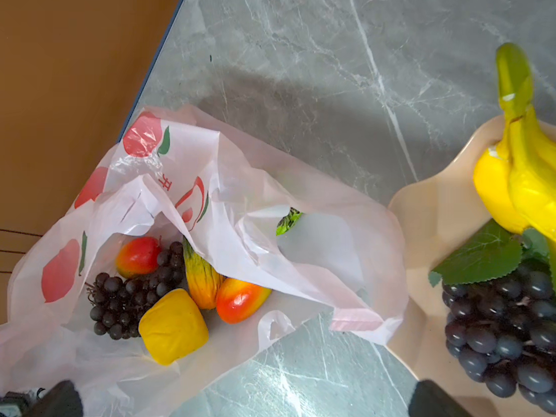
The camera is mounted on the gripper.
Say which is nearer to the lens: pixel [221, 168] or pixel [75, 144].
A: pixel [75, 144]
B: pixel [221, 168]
B
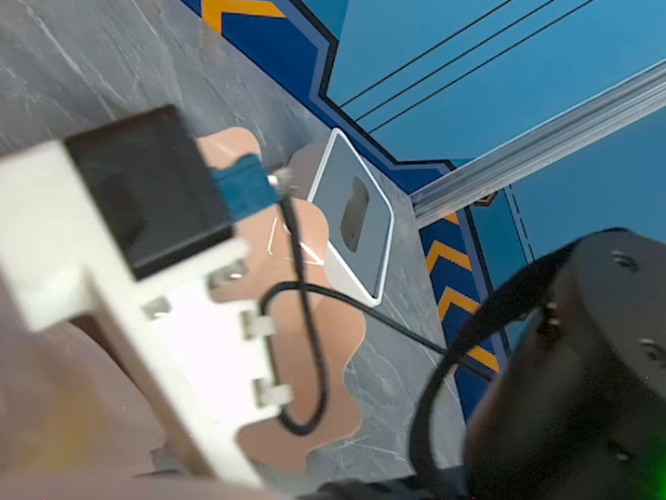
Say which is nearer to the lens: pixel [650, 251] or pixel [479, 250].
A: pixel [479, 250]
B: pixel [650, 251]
B
